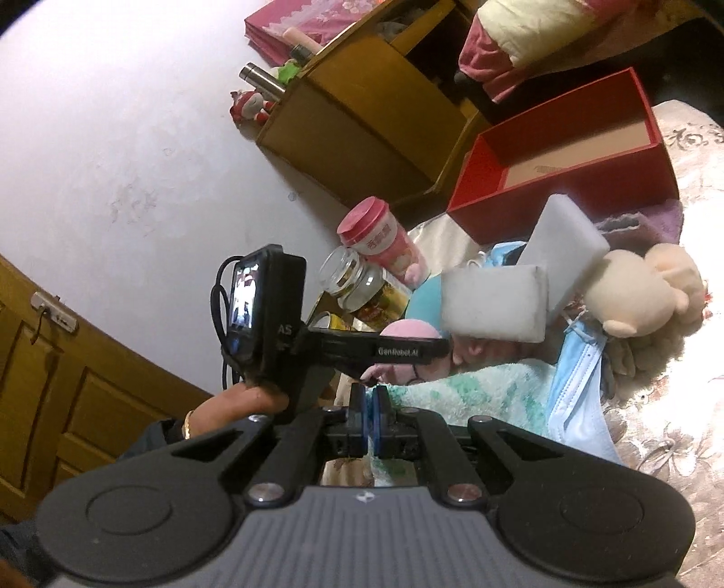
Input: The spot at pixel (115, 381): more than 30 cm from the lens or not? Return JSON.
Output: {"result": true}
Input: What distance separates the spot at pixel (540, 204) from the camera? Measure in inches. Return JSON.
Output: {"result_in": 12.1}
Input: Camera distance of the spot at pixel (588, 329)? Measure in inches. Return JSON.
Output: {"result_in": 8.2}
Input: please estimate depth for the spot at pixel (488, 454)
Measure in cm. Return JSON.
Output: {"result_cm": 7.2}
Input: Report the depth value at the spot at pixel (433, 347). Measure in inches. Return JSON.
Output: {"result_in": 10.4}
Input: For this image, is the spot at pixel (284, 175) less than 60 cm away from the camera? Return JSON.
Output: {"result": false}
